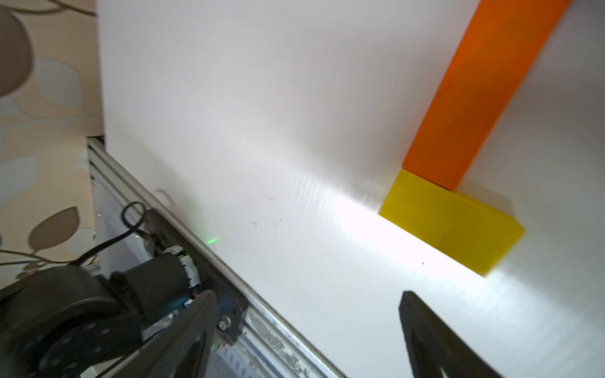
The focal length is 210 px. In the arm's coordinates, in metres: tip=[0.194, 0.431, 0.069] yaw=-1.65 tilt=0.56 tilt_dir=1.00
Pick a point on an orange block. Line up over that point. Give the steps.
Orange block: at (509, 29)
Going straight down, the gripper lands at: (346, 249)
Error right in the image ≈ 0.065 m
Error up in the image ≈ 0.109 m
Image right, in the arm's axes = (cos(yaw), sin(yaw)) = (cos(-1.65), sin(-1.65)) = (-0.079, -0.997)
Image up, in the arm's axes = (-sin(yaw), cos(yaw)) = (0.997, -0.079)
Move = error right * image right + error up * image up = 0.065 * (-0.079, -0.997) + 0.109 * (0.997, -0.079) = (0.104, -0.073) m
Target = tip + move = (0.194, 0.431) + (0.104, -0.073) = (0.298, 0.358) m
Distance to move = sqrt(0.104^2 + (-0.073)^2) = 0.127 m
Lined up to begin with (within 0.02 m)? 0.127 >= 0.02, so no
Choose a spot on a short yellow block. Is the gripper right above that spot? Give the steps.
Short yellow block: at (473, 232)
Going straight down, the gripper lands at: (346, 249)
Error right in the image ≈ 0.064 m
Error up in the image ≈ 0.029 m
Image right, in the arm's axes = (cos(yaw), sin(yaw)) = (cos(-1.65), sin(-1.65)) = (-0.079, -0.997)
Image up, in the arm's axes = (-sin(yaw), cos(yaw)) = (0.997, -0.079)
Move = error right * image right + error up * image up = 0.064 * (-0.079, -0.997) + 0.029 * (0.997, -0.079) = (0.024, -0.066) m
Target = tip + move = (0.194, 0.431) + (0.024, -0.066) = (0.218, 0.365) m
Distance to move = sqrt(0.024^2 + (-0.066)^2) = 0.070 m
Lined up (within 0.02 m)? 0.070 >= 0.02, so no
